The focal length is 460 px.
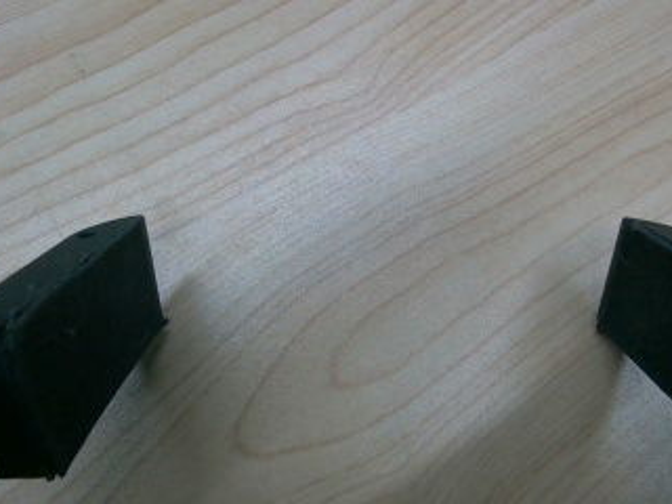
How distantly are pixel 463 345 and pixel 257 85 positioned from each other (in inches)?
3.28

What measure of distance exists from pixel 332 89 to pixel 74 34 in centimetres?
7.4

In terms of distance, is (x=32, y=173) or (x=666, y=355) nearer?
(x=666, y=355)

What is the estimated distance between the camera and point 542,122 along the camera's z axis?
4.53 inches

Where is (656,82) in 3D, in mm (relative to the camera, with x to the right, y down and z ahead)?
(87, -46, 119)

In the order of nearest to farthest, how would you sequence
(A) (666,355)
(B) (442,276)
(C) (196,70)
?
(A) (666,355)
(B) (442,276)
(C) (196,70)

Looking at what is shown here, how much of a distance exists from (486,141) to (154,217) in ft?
0.271

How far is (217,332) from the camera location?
9.7cm

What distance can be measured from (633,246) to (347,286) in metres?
0.055

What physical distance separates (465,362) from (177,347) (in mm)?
60

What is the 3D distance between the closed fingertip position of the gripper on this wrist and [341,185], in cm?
1.3

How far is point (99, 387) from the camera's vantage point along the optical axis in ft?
0.232

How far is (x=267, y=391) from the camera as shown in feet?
0.304

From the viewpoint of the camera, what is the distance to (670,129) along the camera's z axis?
0.114m

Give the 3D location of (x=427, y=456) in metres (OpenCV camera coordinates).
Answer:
(0.018, 0.040, 0.088)

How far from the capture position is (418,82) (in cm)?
12.0

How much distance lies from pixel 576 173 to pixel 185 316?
0.098 meters

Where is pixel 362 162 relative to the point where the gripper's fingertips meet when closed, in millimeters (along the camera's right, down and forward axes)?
(-2, -17, 4)

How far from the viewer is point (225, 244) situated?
10.4cm

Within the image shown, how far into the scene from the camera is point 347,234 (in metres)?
0.105

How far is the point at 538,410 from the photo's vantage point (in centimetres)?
9.0

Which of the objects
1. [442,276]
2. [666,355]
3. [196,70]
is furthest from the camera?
[196,70]

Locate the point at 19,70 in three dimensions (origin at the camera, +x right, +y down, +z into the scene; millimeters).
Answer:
(-84, -48, 123)

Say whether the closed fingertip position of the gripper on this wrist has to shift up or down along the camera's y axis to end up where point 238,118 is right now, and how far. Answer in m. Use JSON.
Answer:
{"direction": "up", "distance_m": 0.029}

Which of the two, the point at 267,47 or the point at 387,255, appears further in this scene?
the point at 267,47

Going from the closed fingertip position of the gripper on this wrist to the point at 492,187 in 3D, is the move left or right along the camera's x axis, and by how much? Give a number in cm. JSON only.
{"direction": "right", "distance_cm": 2.9}

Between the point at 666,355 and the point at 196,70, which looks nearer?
the point at 666,355
